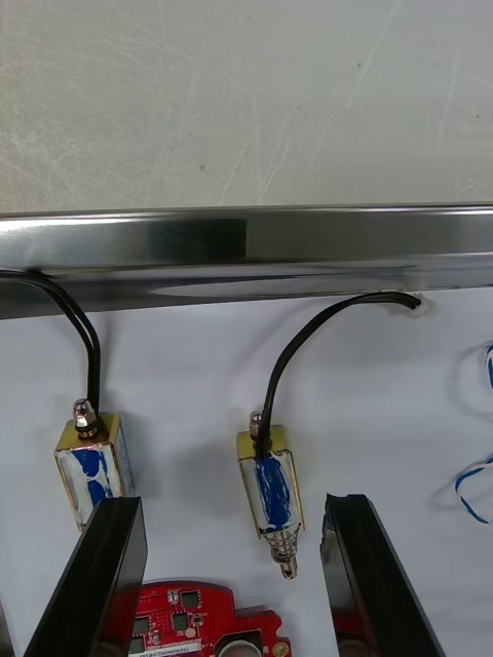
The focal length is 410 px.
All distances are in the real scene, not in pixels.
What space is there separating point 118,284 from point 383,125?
84mm

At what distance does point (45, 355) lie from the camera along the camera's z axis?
0.12 meters

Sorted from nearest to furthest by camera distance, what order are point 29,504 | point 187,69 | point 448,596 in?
point 187,69
point 29,504
point 448,596

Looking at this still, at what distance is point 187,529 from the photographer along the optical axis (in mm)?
135

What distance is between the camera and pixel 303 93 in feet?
0.35

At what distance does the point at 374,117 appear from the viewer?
0.360 ft

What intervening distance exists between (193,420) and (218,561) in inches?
2.16

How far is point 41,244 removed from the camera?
0.08 meters

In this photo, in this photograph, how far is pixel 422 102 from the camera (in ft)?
0.36

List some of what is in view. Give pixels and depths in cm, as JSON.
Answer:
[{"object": "round red circuit board", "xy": [200, 626], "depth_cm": 14.0}, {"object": "metal tray", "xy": [247, 241], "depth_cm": 8.3}]

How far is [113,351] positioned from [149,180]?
4.9 centimetres

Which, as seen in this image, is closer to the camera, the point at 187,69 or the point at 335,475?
the point at 187,69

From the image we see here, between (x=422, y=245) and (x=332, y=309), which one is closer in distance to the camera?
(x=422, y=245)

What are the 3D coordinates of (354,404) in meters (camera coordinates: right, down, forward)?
(0.038, 0.028, 0.130)

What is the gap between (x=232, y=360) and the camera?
0.399 feet

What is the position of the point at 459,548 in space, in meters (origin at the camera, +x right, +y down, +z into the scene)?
(0.083, 0.086, 0.149)

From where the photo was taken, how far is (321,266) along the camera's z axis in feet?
0.29

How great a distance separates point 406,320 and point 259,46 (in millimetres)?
87
